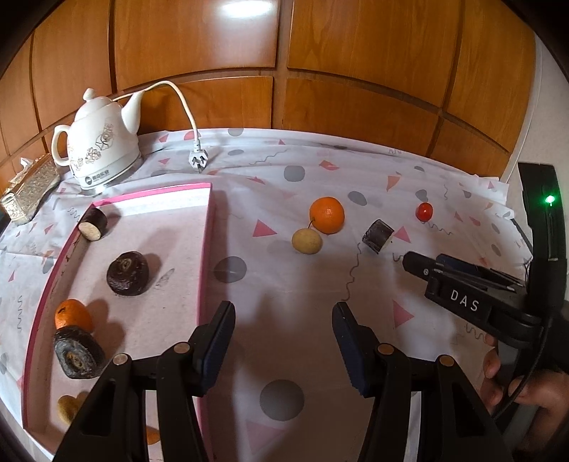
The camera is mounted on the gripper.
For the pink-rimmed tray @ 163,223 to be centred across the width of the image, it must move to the right.
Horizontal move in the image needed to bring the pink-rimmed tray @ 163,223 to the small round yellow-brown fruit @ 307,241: right.
